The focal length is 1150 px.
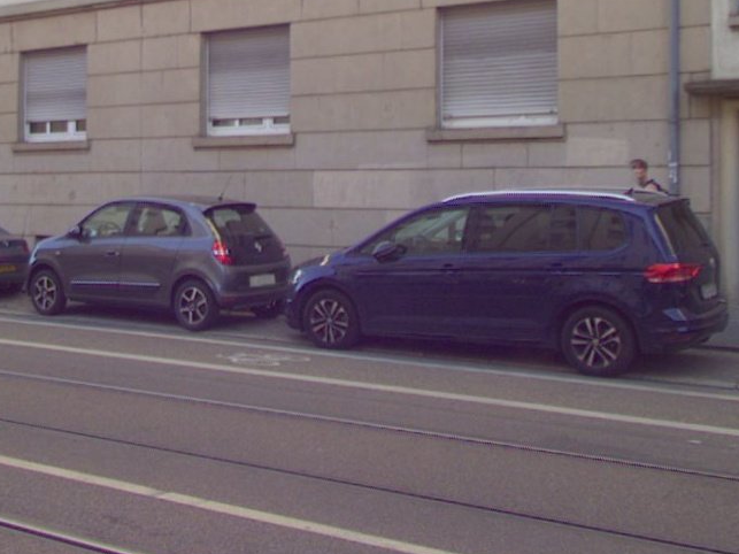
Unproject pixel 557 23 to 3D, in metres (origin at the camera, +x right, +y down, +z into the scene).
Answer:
(2.36, -3.15, 14.90)

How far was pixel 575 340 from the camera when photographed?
36.0 feet

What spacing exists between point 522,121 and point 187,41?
18.5 feet

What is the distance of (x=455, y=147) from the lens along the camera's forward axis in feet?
51.6

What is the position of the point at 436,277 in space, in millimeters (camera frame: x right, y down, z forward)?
(617, -8, 11509)

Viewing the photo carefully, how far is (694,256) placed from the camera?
10.7m

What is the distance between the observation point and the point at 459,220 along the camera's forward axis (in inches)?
514

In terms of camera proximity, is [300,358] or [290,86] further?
[290,86]

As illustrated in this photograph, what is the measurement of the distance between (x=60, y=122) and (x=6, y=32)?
2.01 meters

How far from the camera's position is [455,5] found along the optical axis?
15.7 m

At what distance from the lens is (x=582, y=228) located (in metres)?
10.9

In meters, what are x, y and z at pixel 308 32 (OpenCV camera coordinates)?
(-0.90, -3.49, 16.73)

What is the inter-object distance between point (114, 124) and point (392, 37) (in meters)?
5.36

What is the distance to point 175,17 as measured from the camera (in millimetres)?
17951

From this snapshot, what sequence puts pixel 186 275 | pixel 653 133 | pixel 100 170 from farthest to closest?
pixel 100 170
pixel 653 133
pixel 186 275

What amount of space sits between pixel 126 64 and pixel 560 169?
7.58 metres

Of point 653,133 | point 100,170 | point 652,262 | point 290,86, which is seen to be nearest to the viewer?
point 652,262

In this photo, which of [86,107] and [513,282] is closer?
[513,282]

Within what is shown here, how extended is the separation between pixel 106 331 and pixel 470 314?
181 inches

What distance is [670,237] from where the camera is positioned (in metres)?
10.7

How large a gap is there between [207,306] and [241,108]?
5.36 m

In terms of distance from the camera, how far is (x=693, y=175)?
14.3m
